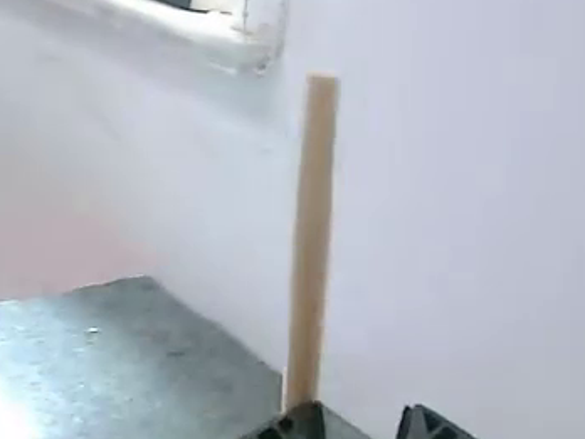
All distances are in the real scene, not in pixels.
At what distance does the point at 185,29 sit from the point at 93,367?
0.30 m

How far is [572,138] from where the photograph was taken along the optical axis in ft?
1.56

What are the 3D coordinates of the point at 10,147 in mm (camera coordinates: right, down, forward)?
(-348, -88, 1010)

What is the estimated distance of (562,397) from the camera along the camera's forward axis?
50.0 cm

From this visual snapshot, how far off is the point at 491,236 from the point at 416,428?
427 millimetres

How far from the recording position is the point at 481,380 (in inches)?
21.46

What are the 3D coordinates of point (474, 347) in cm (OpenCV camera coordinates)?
(13.5, 9.5, 54.7)

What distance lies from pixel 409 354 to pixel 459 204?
132 mm

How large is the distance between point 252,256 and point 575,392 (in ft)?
1.06

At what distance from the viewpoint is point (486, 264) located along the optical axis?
533mm

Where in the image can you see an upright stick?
(315, 241)

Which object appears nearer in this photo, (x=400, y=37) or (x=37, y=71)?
(x=400, y=37)

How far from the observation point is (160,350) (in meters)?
0.68

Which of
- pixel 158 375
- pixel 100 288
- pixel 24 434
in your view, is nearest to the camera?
pixel 24 434

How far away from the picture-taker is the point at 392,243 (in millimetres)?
590

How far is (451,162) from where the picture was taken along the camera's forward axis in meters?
0.54

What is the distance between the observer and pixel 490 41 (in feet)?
1.67

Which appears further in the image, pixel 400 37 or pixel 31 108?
pixel 31 108
